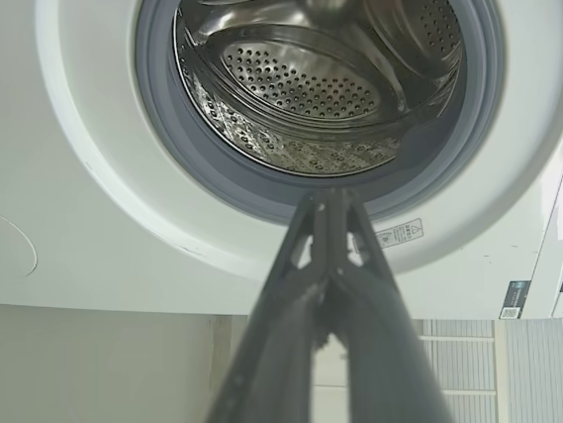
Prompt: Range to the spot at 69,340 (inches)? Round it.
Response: 38 in.

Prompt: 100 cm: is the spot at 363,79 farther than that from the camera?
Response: Nope.

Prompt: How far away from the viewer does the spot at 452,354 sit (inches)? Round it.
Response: 77 in.

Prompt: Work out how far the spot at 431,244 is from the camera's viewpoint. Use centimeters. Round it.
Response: 56 cm.

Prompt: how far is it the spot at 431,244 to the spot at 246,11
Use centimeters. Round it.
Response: 51 cm.

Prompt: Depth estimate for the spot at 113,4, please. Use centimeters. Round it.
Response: 44 cm.

